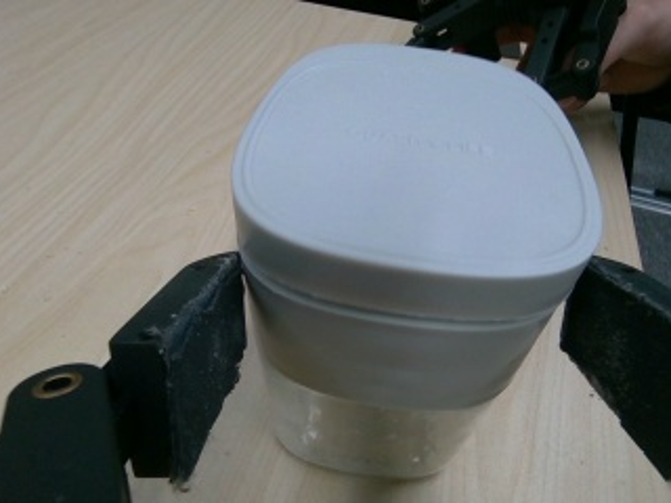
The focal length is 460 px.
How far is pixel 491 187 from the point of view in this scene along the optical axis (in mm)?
78

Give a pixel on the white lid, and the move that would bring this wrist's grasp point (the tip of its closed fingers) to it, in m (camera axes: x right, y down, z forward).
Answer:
[414, 172], offset (-0.003, -0.021, -0.033)

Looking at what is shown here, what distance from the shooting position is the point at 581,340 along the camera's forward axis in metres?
0.088

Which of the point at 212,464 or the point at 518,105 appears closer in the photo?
the point at 518,105

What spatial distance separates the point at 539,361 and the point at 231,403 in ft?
0.422

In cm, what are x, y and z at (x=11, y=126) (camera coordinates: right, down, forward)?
(-19.9, -7.7, 29.2)

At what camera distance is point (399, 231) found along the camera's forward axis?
7.1 cm

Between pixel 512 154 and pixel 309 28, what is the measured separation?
36.6 cm

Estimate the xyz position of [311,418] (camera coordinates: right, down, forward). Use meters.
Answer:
(-0.006, 0.045, 0.122)

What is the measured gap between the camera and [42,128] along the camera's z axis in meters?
0.292

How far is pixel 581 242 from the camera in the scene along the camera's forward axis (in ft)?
0.236

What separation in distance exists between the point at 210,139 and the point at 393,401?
241 millimetres

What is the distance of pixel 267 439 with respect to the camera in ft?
0.553

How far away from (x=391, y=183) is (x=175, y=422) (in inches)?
1.98

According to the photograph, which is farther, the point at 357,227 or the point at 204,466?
the point at 204,466

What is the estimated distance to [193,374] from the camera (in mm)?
73

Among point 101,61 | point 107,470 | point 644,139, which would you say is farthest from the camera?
point 644,139

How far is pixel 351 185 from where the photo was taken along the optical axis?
0.077 m
